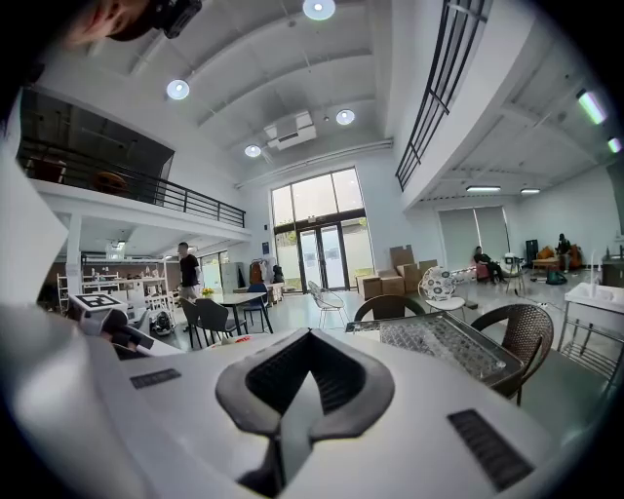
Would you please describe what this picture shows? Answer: A fisheye view from a gripper with dark jaws shows a bright, high-ceilinged room with tables, chairs, cardboard boxes, a railed upper level and a few people in the background.
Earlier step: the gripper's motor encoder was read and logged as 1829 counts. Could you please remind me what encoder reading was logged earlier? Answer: 1829 counts
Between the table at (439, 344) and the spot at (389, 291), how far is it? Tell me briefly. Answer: 279 centimetres
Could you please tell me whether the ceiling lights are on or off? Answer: They are on.
